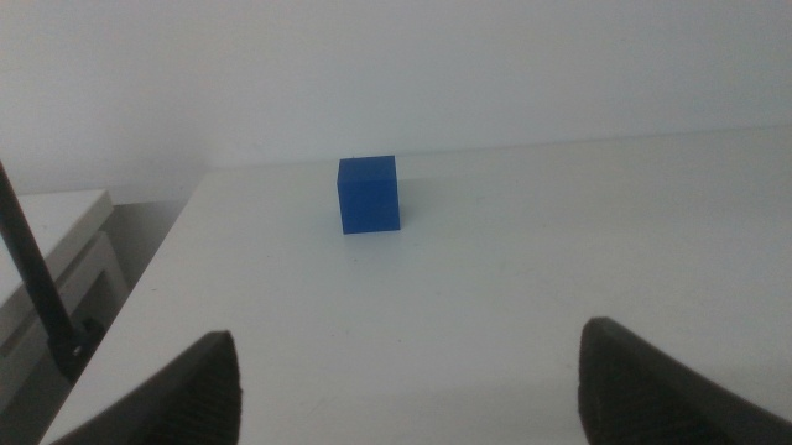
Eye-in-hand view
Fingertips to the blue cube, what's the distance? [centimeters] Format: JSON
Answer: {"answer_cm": 35.8}
